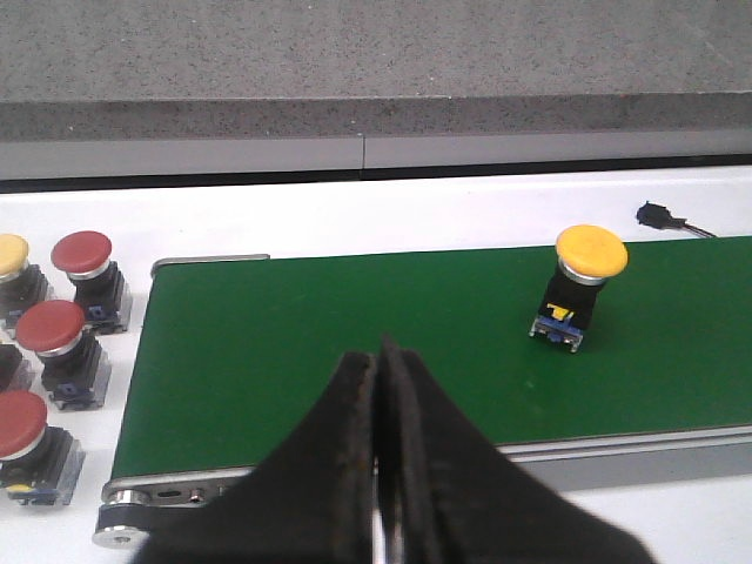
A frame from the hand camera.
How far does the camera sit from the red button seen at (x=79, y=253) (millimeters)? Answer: 393 millimeters
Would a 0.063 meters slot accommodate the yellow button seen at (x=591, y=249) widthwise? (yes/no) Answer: yes
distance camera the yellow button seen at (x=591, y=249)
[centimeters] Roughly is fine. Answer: 33 centimeters
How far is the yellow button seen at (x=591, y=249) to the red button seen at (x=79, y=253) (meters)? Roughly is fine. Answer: 0.33 meters
